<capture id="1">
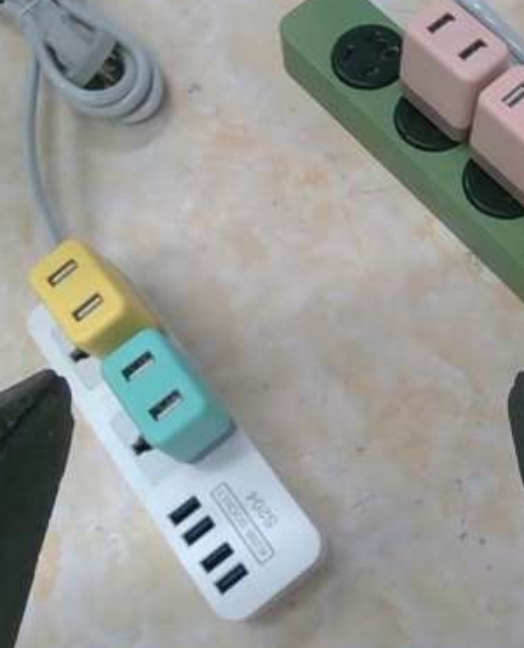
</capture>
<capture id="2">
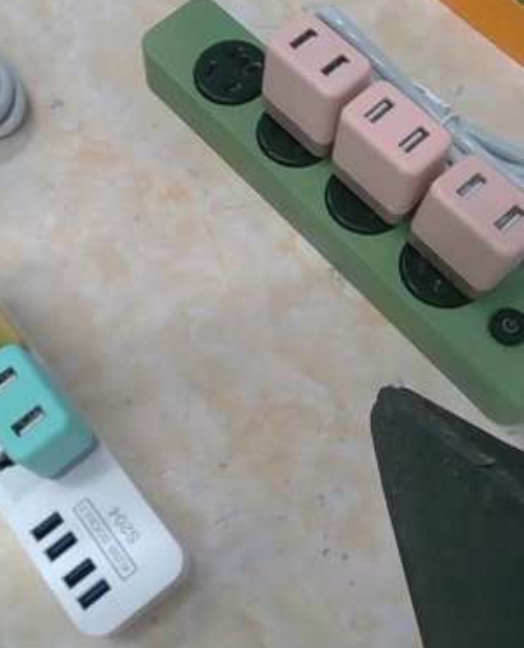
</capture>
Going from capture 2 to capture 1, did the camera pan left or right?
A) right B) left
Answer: B
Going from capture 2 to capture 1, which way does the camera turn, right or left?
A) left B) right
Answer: A
